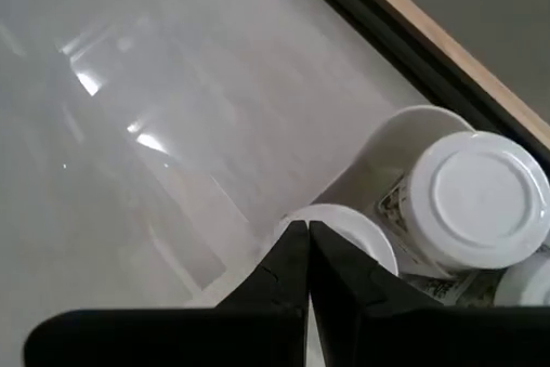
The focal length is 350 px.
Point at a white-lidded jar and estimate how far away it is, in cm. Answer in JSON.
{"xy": [469, 207], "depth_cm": 11.5}
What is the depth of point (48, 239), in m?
0.246
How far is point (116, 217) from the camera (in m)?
0.245
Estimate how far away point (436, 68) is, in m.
0.235
